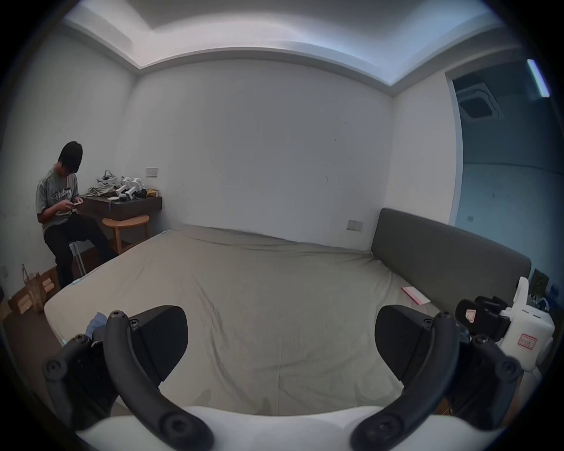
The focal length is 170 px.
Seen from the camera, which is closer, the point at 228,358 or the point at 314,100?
the point at 228,358

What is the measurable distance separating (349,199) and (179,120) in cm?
190.6

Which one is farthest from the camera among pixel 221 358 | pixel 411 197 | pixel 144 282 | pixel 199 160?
pixel 199 160

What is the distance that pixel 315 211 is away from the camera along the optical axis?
1546mm

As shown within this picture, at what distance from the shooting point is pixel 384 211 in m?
1.455

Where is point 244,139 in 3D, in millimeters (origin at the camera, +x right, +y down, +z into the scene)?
(-347, -796, 1365)

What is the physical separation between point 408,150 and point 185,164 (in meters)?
2.148

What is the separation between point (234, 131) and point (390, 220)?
5.459 feet

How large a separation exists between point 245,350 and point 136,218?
135.5cm

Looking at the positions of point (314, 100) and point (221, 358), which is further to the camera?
point (314, 100)

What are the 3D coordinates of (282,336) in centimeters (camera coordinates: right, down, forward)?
(0.0, 39.1, 51.2)

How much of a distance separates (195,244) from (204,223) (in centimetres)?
46.8

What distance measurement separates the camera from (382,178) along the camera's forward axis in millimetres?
1490

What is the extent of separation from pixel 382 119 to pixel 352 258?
1.512 metres

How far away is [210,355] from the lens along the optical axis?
1.216 feet

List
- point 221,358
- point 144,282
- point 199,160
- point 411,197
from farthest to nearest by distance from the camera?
point 199,160
point 411,197
point 144,282
point 221,358

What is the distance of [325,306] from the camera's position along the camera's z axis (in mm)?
711

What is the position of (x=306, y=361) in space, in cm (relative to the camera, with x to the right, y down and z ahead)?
(7.5, 42.8, 41.1)

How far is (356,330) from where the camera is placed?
22.08 inches

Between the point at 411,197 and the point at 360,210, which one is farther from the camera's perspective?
the point at 360,210

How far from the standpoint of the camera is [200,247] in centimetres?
108.3

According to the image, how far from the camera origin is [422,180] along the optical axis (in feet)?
3.343

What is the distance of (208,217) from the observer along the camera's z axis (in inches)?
59.66
